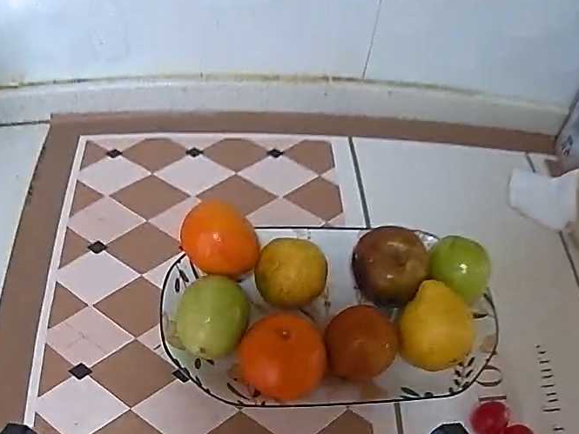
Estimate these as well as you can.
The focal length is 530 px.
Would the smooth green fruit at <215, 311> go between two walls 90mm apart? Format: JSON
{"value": true}

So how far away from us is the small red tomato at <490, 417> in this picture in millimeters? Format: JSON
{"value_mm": 372}

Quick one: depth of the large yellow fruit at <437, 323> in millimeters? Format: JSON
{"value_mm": 366}

